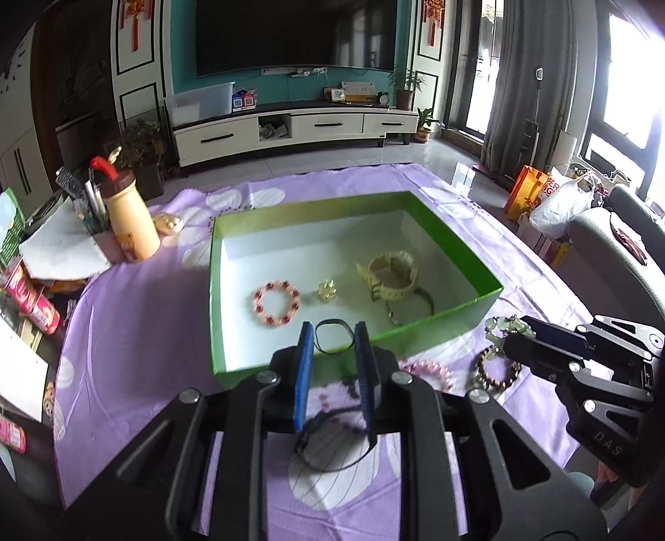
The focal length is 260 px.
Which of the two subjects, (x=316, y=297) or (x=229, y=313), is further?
(x=316, y=297)

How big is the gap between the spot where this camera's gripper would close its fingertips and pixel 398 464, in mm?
157

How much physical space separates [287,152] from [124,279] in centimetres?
184.4

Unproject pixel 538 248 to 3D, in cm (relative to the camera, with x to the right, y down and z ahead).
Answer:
(106.7, -7.8, 100.0)

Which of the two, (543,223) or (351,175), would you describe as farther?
(543,223)

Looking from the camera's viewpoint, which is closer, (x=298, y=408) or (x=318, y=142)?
(x=298, y=408)

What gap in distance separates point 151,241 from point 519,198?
1717mm

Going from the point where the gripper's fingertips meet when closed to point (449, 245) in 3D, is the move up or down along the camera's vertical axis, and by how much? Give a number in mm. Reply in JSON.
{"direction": "up", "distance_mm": 58}

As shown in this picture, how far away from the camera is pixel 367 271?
31.1cm

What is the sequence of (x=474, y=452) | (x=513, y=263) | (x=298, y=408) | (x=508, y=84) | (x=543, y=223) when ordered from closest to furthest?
(x=474, y=452)
(x=298, y=408)
(x=513, y=263)
(x=543, y=223)
(x=508, y=84)

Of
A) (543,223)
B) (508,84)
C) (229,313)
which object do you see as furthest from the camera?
(508,84)

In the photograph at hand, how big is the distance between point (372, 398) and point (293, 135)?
6.466 feet

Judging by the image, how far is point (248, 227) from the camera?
31.8cm

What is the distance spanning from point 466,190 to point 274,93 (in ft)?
5.54

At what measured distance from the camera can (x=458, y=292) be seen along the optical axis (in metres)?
0.29

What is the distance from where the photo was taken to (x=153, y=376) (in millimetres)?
206

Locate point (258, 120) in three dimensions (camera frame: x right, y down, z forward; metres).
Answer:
(-0.552, -1.071, 1.642)

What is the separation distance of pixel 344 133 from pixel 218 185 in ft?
3.55

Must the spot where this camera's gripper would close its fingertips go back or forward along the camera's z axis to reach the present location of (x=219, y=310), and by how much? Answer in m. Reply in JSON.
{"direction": "forward", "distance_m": 0.095}

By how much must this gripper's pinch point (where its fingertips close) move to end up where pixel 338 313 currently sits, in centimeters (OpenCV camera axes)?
(0.7, 2.2, 15.6)

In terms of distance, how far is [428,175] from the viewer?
60.1 cm

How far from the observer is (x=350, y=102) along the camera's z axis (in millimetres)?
1847

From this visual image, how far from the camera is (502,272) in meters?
0.35

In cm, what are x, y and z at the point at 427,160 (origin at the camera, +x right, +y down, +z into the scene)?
(85.0, -92.0, 203.5)

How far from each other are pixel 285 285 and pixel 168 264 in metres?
0.19

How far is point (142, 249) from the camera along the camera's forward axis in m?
0.33

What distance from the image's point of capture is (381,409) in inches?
2.80
